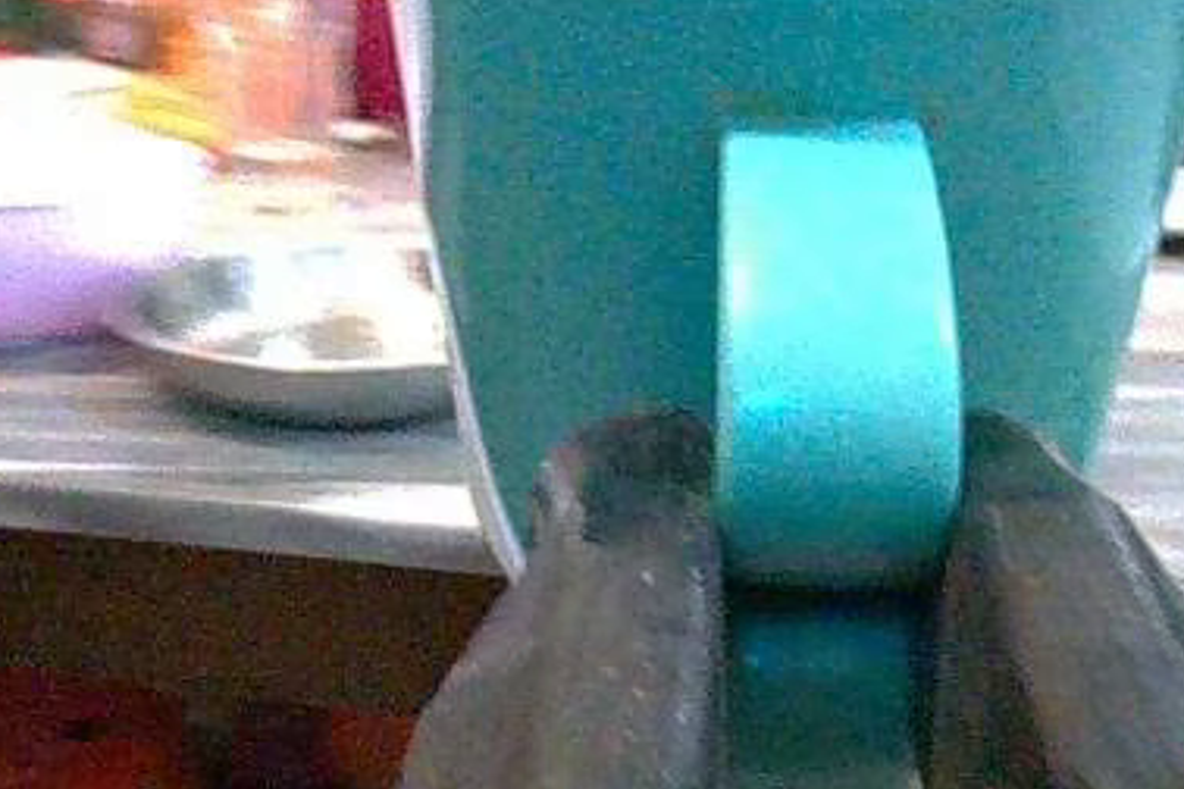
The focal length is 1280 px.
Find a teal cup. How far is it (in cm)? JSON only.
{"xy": [803, 64], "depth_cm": 8.5}
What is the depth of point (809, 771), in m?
0.091
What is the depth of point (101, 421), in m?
0.429
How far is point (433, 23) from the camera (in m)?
0.100
